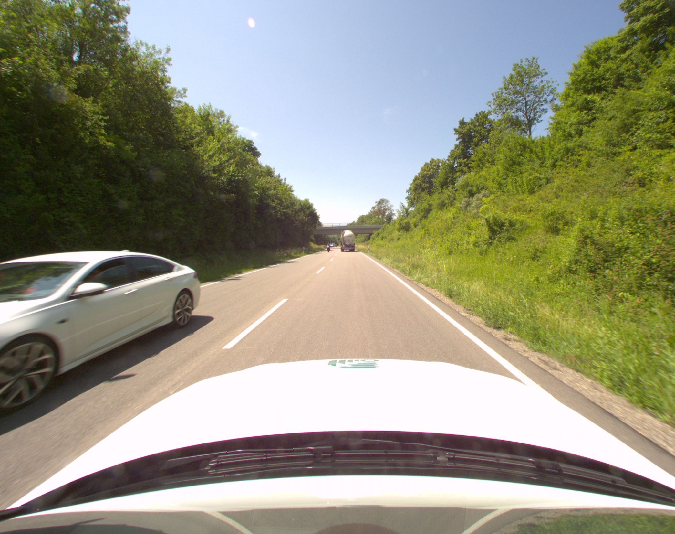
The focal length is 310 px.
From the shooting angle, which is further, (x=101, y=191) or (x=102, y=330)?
(x=101, y=191)

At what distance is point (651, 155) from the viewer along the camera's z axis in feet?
40.6

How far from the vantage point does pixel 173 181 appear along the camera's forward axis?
59.8 feet

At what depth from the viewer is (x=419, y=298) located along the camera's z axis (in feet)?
27.8

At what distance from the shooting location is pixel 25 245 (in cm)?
1080

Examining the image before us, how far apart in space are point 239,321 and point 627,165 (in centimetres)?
1787

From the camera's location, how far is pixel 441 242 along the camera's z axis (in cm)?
2556

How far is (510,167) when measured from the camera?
26.4 metres

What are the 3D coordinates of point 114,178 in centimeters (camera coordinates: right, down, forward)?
(-1086, -430, 1541)

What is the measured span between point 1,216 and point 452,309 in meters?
13.3

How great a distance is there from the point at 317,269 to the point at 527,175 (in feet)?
55.6

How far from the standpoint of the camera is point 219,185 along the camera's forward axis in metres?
24.0

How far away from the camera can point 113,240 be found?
1401cm

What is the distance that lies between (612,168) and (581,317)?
568 inches

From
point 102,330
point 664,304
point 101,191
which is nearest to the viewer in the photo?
point 102,330

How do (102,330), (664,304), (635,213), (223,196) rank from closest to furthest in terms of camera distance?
1. (102,330)
2. (664,304)
3. (635,213)
4. (223,196)

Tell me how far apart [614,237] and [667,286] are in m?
2.28

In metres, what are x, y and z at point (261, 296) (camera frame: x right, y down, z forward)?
(-2.18, 0.81, 9.30)

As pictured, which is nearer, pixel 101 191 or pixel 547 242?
pixel 547 242

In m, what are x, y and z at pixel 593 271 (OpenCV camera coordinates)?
(7.65, 0.11, 9.10)

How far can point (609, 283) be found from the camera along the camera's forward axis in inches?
322

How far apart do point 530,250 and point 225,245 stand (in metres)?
22.0
